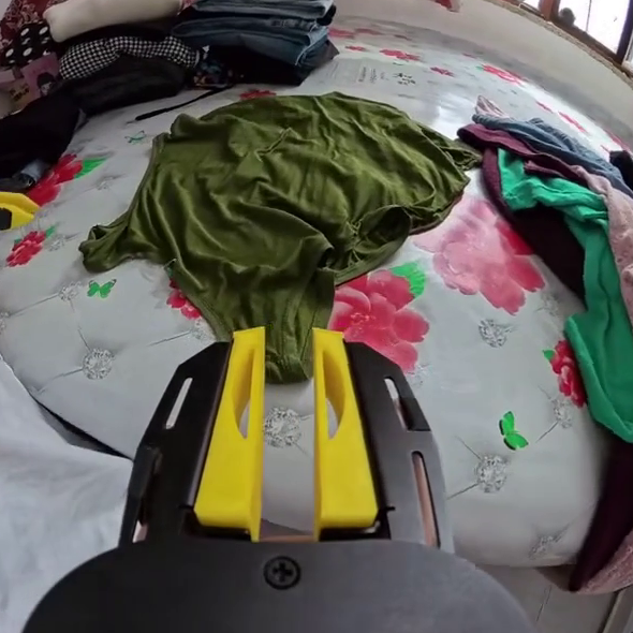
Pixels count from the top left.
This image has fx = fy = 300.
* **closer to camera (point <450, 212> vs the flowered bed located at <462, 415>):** flowered bed located at <462, 415>
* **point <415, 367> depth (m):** 0.302
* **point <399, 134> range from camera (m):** 0.519
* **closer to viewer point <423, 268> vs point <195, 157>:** point <423, 268>
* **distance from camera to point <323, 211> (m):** 0.383
